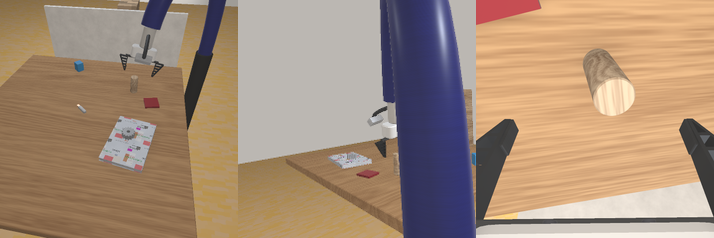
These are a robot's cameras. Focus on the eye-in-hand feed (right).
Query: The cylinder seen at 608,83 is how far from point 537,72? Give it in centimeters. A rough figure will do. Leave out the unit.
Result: 9
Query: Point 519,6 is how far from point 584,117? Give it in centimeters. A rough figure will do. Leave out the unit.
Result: 12
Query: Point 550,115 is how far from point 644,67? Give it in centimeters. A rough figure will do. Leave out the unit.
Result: 12
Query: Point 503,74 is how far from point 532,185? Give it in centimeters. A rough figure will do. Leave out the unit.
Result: 17
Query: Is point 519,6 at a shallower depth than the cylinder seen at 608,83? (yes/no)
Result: no
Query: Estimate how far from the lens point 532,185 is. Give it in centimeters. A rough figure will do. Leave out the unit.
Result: 28
